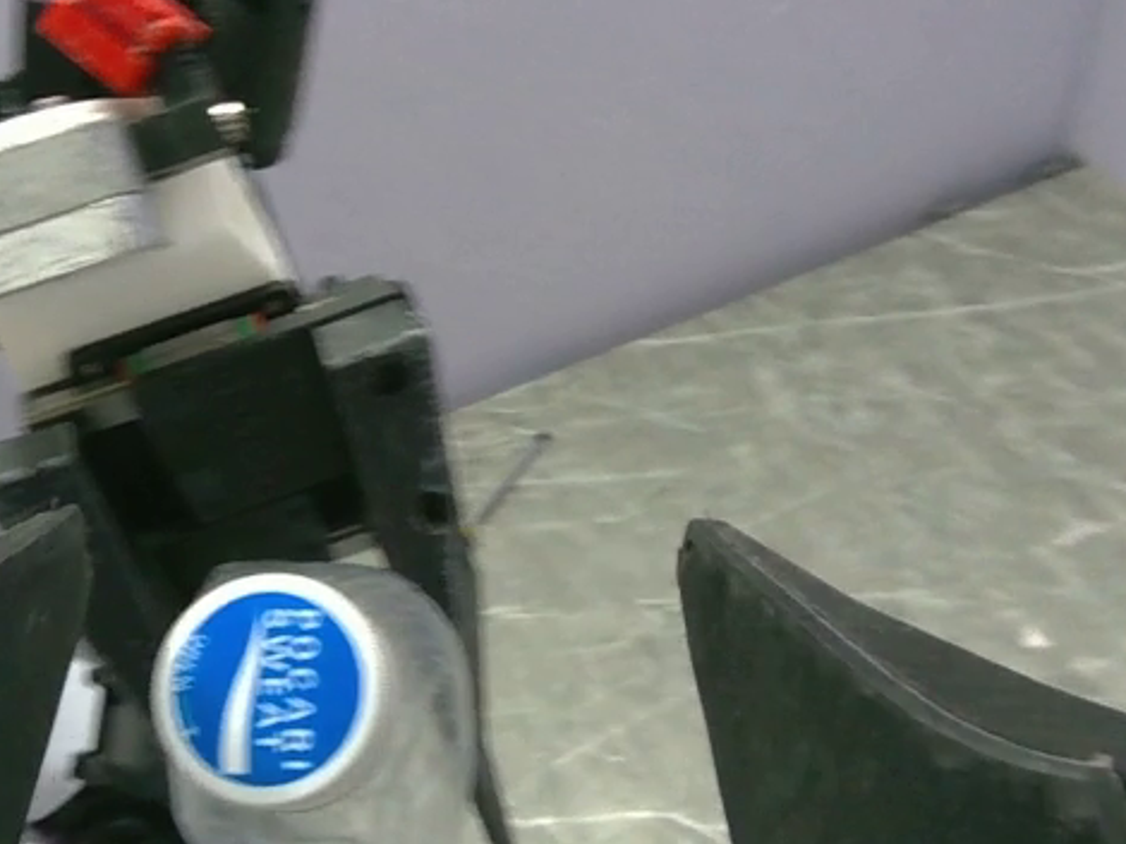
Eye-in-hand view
What would you say the width of the blue-and-white cap at [269, 665] is? Answer in cm. Format: JSON

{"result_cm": 2.8}

Checking: how far is the blue-and-white cap at [269, 665] from my camera right now? Answer in cm. Format: JSON

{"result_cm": 13.1}

